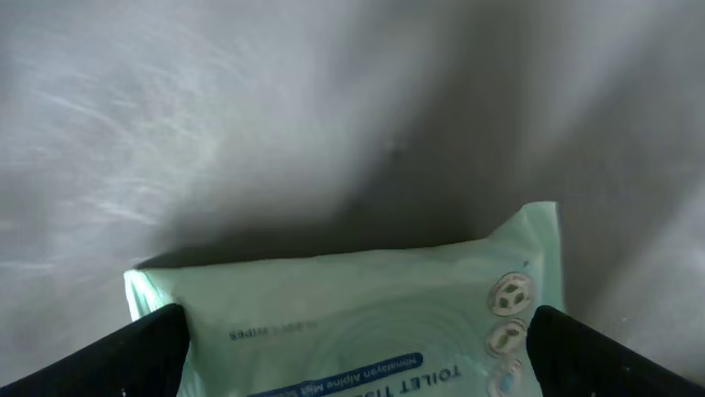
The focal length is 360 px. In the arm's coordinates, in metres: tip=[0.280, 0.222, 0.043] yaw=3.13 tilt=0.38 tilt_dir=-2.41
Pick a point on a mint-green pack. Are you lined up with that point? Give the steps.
Mint-green pack: at (376, 323)
Spot straight below the gripper: (351, 325)
Error right in the picture ≈ 0.007 m
Error up in the picture ≈ -0.001 m
Picture right, in the arm's axes = (cos(yaw), sin(yaw)) = (cos(3.13), sin(3.13)) = (-1.000, 0.012)
Picture up, in the arm's axes = (-sin(yaw), cos(yaw)) = (-0.012, -1.000)
Move = error right · picture right + error up · picture up = 0.007 · (-1.000, 0.012) + (-0.001) · (-0.012, -1.000) = (-0.007, 0.001) m
Target = tip + move = (0.280, 0.222) + (-0.007, 0.001) = (0.273, 0.223) m
Distance to move = √((-0.007)² + 0.001²) = 0.007 m
Lined up (within 0.02 m)? 0.007 < 0.02, so yes
